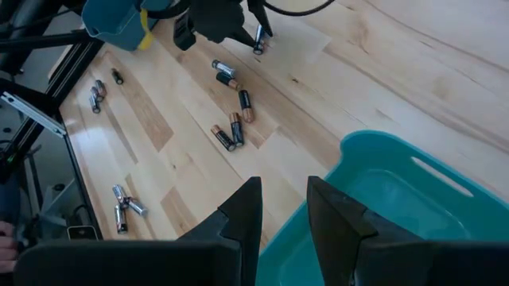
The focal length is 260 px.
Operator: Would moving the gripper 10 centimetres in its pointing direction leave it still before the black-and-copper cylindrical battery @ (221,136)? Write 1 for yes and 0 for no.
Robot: 1
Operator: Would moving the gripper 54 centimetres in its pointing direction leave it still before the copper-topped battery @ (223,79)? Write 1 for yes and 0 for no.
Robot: 0
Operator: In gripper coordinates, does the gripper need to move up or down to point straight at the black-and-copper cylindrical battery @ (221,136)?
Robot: Move the gripper down.
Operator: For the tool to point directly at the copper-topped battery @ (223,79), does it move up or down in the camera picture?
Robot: Up, in the image.
